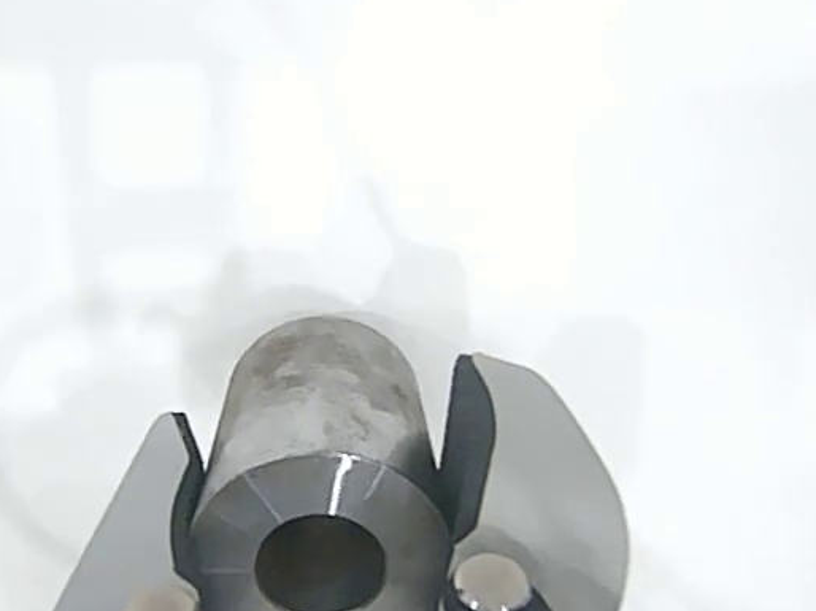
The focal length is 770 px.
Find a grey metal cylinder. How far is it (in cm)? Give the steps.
Location: (319, 540)
Endpoints: (195, 515), (435, 469)
Apparent span = √((435 - 195)² + (515 - 469)²) = 244 px
True span ≈ 3.2 cm
Distance from the camera = focal length × true span / apparent span = 770 × 3.2 / 244 = 10.1 cm
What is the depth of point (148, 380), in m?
0.160
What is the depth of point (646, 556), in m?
0.176
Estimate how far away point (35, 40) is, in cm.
13.0
